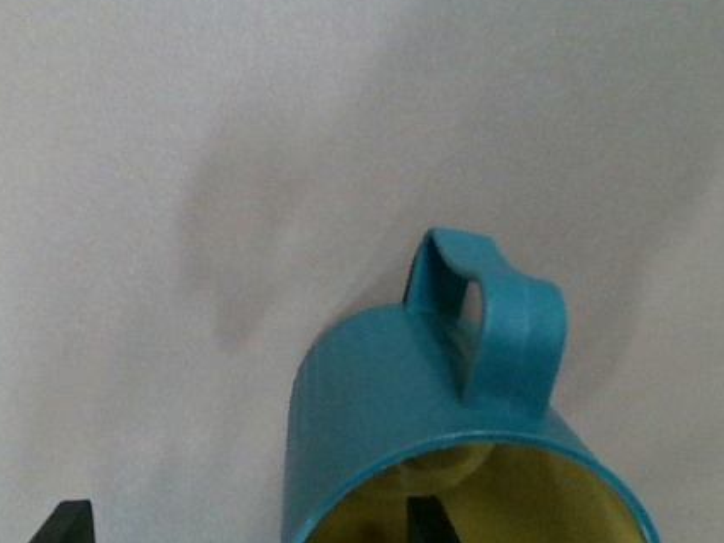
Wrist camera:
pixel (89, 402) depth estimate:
21.5 cm.
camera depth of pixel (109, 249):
20.5 cm.
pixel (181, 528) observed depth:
22.9 cm.
